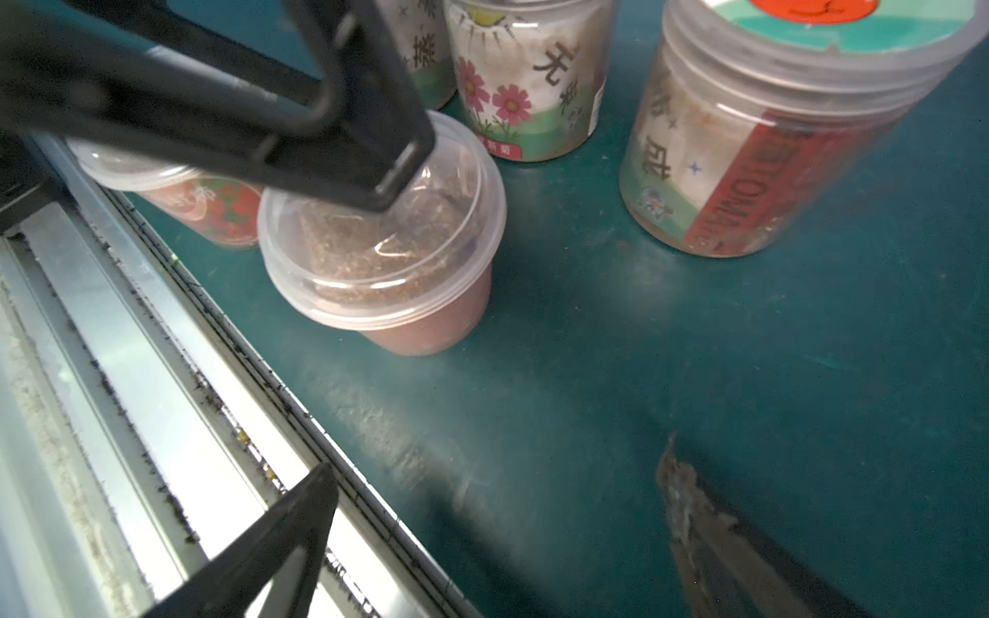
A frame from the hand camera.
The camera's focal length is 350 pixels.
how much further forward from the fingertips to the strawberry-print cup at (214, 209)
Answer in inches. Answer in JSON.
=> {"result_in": 3.8}
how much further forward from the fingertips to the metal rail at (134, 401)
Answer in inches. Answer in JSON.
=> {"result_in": 2.3}
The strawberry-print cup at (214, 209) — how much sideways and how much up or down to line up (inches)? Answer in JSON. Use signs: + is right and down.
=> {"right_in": -5.1, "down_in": -1.9}
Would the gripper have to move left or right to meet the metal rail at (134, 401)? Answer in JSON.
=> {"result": "left"}
